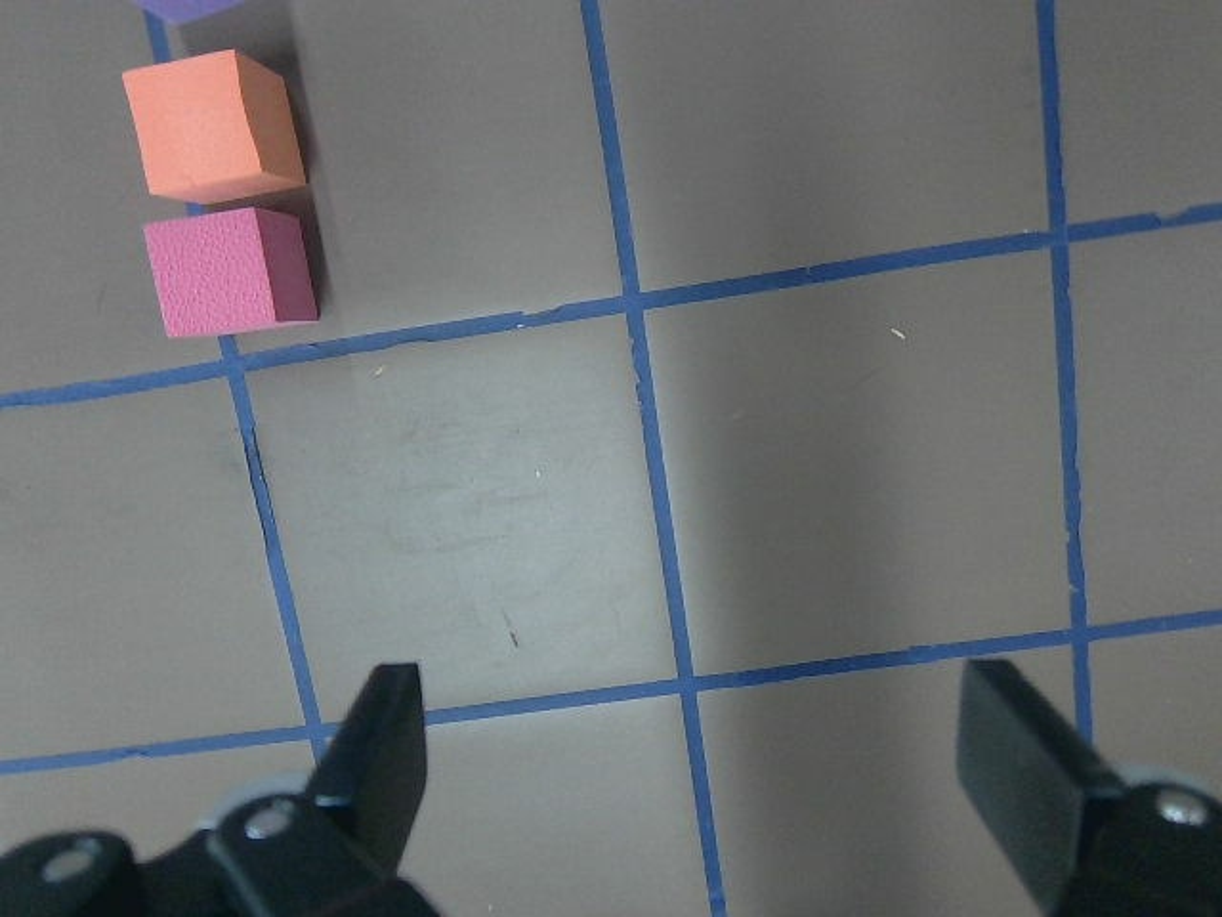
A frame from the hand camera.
<question>To shift a digital zoom from framing the pink block at (230, 272) to framing the blue tape grid at (648, 381), which horizontal direction must the view pan in the image, left or right?</question>
<answer>Right</answer>
<question>Which way would a fan aimed from the blue tape grid at (648, 381) at the pink block at (230, 272) push the air, right or left as seen by the camera?</question>
<answer>Left</answer>
<question>If the orange block at (212, 127) were slid sideways to the nearer side edge of the photo, which edge would it reach, left or right?</question>
<answer>Left</answer>
